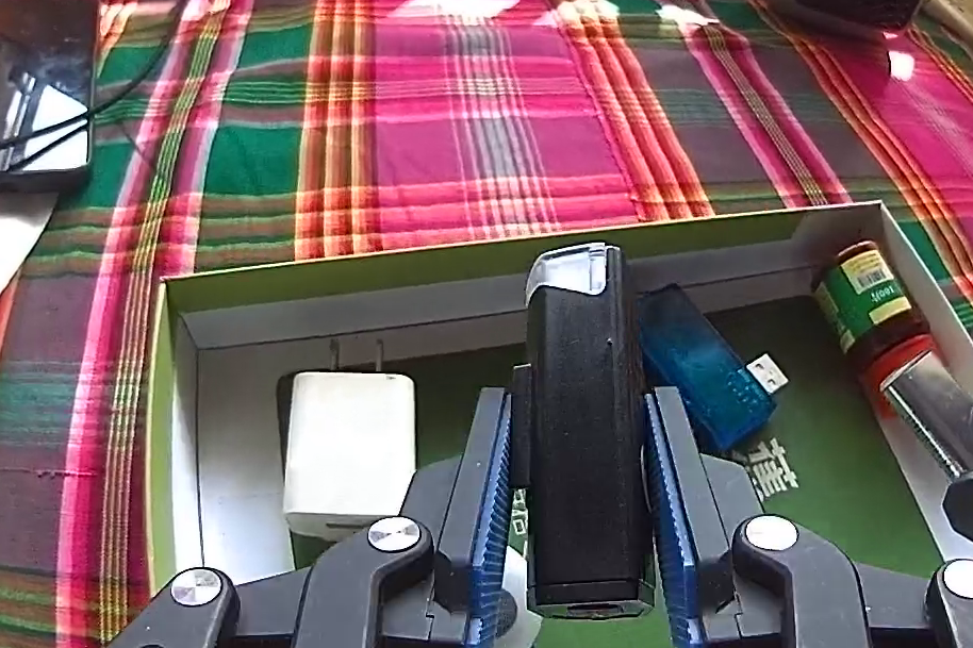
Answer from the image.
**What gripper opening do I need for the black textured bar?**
around 0.023 m

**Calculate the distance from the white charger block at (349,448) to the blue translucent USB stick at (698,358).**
around 0.103 m

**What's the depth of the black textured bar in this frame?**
around 0.106 m

